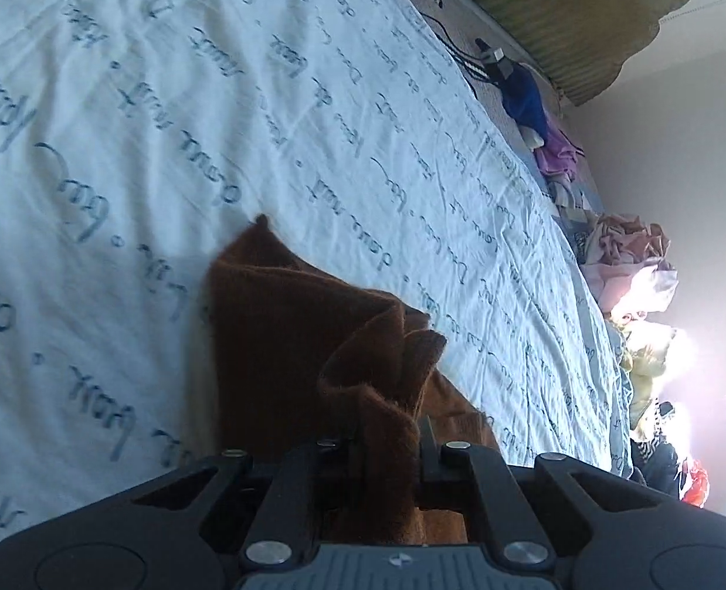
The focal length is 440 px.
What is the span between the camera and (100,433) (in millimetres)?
158

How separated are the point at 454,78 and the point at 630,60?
1.843m

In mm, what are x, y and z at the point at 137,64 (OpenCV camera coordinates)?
(-126, -128, 193)

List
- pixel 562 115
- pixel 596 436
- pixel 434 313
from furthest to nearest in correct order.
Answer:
pixel 562 115 → pixel 596 436 → pixel 434 313

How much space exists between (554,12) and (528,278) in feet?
3.734

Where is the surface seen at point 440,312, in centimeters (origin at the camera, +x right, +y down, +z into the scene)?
(6.8, 1.6, 38.5)

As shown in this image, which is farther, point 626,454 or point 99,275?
point 626,454

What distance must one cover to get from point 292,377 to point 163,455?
7.9 cm

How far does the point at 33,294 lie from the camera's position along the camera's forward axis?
0.477 feet

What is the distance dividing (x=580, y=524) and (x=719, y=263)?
2.373m

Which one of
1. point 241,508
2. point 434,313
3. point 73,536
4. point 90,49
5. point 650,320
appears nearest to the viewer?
point 73,536

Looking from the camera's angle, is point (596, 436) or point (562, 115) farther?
point (562, 115)

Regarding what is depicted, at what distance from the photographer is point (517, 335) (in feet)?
1.656

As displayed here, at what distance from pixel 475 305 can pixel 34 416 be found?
1.295ft

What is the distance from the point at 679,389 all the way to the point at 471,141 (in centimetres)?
217.6

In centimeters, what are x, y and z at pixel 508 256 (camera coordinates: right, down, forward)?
(17.7, -4.9, 51.5)

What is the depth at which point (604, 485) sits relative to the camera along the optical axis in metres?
0.072

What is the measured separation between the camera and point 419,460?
10.0 centimetres

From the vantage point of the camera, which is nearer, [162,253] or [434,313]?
[162,253]

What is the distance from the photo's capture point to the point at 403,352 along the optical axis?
147 millimetres

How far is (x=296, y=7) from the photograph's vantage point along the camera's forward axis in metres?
0.305

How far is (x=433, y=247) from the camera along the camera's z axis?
0.402 meters

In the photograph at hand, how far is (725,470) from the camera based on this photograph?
169.3 centimetres
